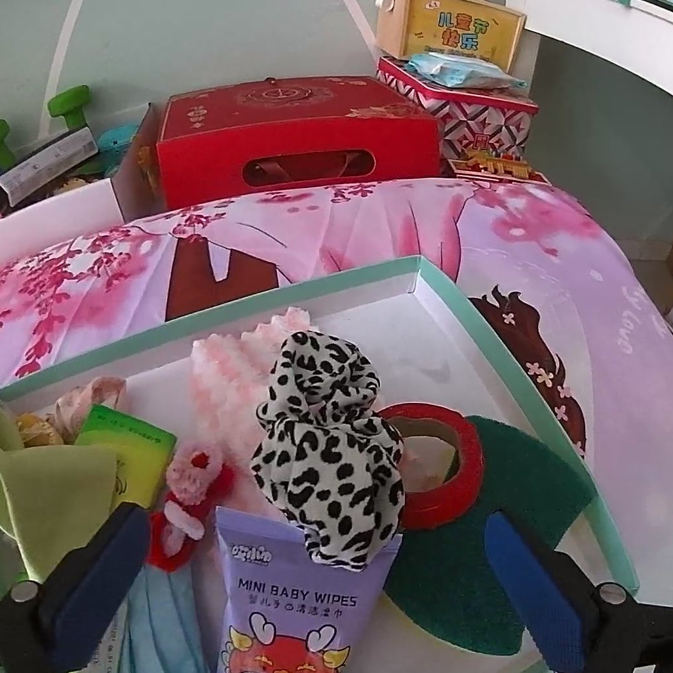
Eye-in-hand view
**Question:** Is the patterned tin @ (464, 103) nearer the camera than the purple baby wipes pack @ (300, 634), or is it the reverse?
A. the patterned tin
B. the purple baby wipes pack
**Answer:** B

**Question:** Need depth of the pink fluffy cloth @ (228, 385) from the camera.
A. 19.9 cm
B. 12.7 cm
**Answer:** A

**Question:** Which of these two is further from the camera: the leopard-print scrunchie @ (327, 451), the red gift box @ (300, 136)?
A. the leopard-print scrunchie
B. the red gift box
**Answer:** B

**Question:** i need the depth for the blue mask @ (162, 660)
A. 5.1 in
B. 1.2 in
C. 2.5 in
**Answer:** A

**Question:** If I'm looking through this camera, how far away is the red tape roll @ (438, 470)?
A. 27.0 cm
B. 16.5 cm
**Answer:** B

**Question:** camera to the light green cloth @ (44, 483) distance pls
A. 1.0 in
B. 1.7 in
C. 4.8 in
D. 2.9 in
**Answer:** C

